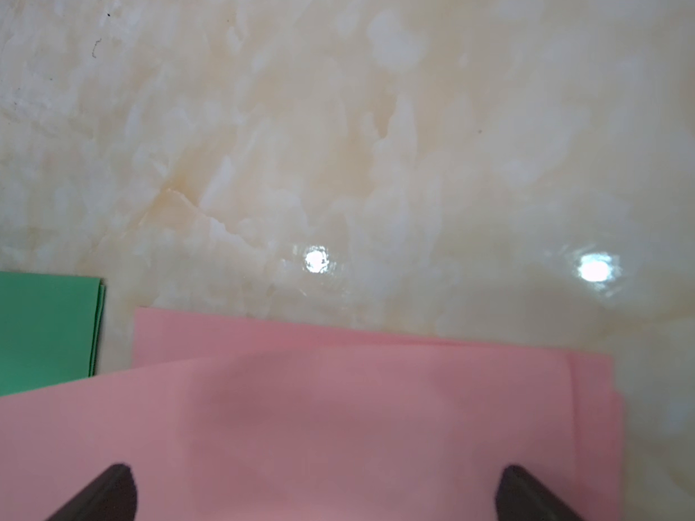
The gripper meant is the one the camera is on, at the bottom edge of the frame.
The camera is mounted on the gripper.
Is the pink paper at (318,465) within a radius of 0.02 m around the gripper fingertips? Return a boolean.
False
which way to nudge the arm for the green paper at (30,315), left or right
left
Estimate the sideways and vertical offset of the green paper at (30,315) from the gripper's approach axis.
0.187 m to the left; 0.042 m down
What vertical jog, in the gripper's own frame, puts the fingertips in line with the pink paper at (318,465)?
0.022 m down
